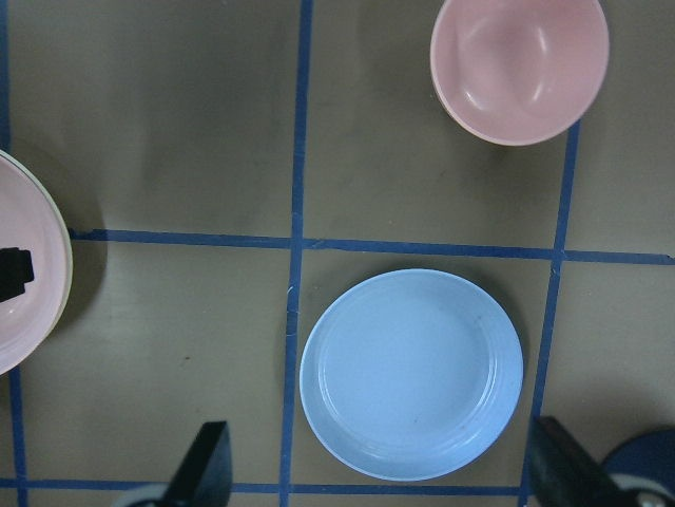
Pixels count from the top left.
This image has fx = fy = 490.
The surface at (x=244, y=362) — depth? Approx. 45.1 cm.
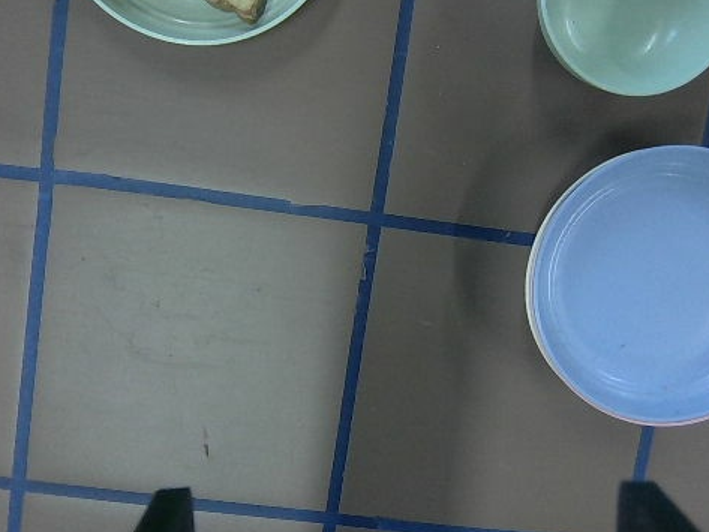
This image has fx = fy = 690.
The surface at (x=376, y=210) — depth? Approx. 52.4 cm.
